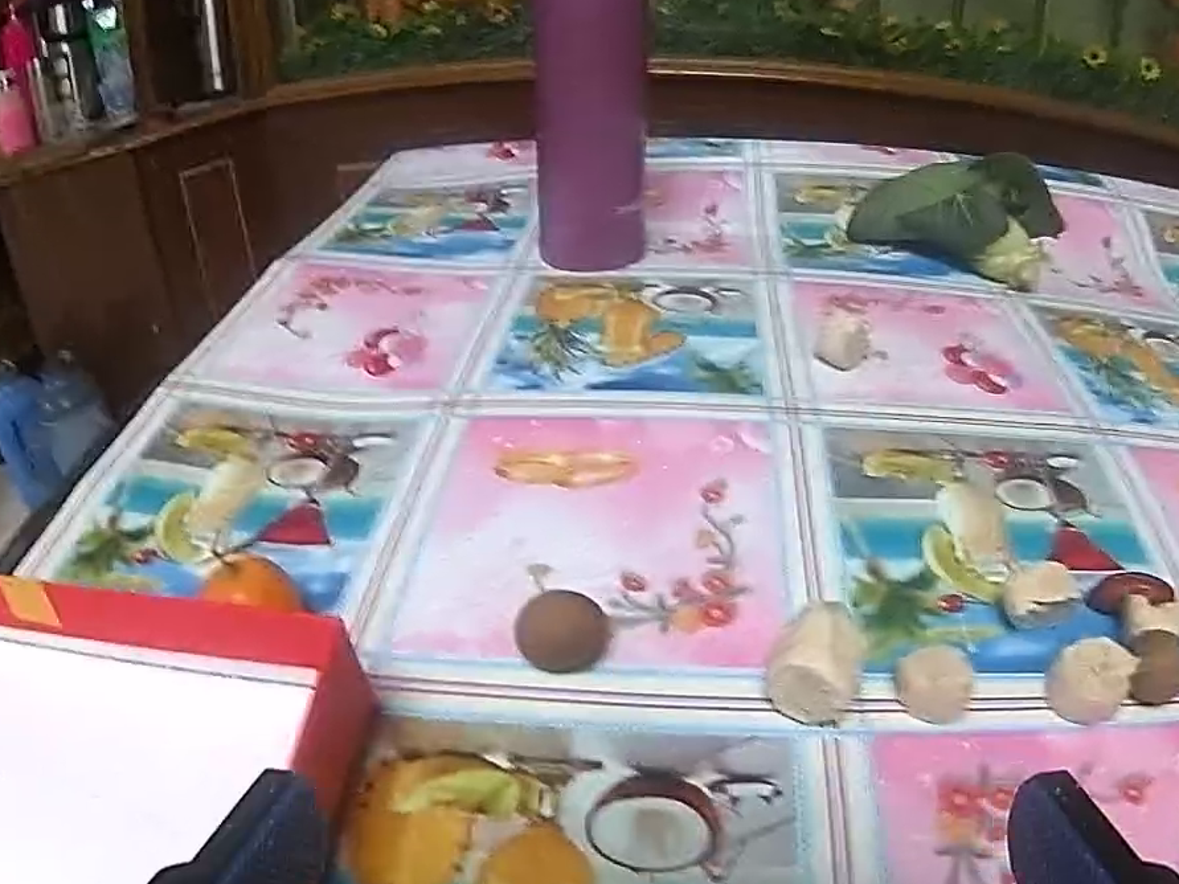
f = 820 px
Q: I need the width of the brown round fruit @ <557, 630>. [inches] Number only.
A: 1
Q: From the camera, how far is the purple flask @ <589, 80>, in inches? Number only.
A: 15
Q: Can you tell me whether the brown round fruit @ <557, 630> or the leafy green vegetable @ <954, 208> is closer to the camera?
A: brown round fruit
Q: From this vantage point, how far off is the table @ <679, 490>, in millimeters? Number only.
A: 297
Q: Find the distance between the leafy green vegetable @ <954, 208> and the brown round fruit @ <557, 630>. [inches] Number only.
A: 15
